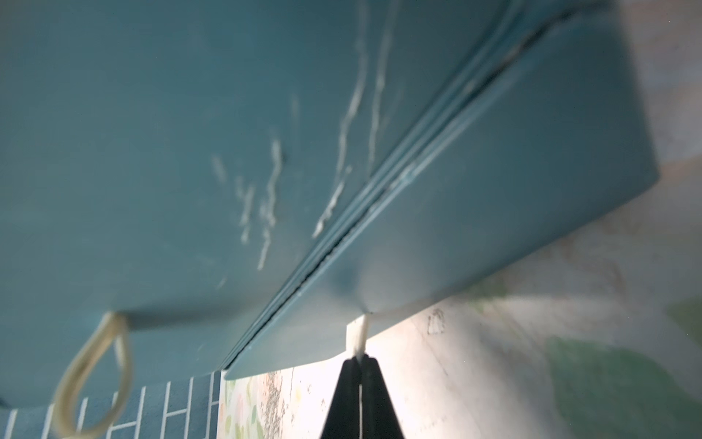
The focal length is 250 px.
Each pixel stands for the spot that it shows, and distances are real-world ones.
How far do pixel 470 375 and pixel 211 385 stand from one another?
0.678 metres

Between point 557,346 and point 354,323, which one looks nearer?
point 557,346

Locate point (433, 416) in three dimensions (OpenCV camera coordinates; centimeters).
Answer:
(3.7, 8.1, 11.3)

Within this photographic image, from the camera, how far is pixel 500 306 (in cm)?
9.5

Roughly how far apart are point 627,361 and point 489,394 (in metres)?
0.044

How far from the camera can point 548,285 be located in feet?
0.276

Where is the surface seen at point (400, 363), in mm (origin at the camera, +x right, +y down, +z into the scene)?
(25, 68, 132)

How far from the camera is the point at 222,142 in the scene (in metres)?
0.035

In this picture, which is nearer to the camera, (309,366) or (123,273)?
(123,273)

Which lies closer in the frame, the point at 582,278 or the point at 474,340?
the point at 582,278

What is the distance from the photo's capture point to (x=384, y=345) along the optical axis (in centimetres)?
14.4

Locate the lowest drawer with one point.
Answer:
[494,182]

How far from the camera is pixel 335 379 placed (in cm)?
18.1

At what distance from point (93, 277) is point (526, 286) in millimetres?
119

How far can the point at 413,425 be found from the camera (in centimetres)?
12.1

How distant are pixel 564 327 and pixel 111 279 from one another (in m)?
0.120

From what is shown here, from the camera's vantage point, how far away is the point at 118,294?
0.157 feet

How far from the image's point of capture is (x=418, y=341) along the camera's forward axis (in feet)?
0.408
